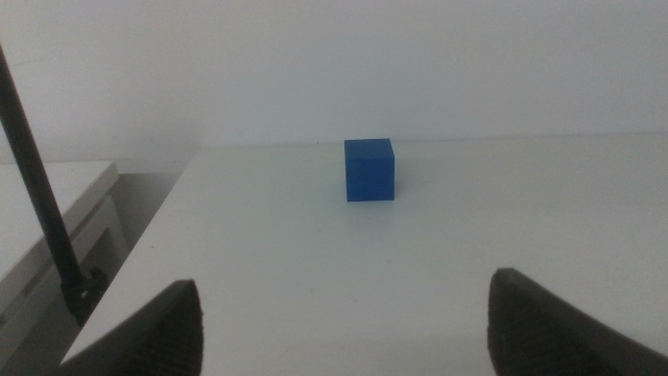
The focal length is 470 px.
Input: Determine whether the blue cube @ (370,155) is narrower than 0.037 m.
A: Yes
B: No
Output: B: No
